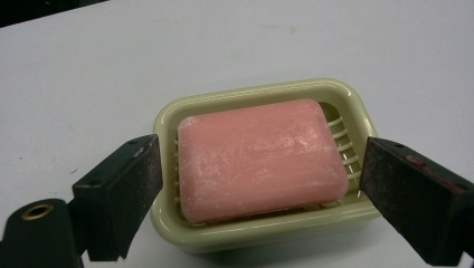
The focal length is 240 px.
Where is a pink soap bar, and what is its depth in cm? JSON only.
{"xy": [259, 160], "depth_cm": 11.2}
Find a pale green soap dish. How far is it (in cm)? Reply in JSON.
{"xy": [246, 237], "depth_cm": 11.0}
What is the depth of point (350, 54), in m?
0.201
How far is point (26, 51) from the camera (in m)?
0.223
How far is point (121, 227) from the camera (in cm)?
6.7
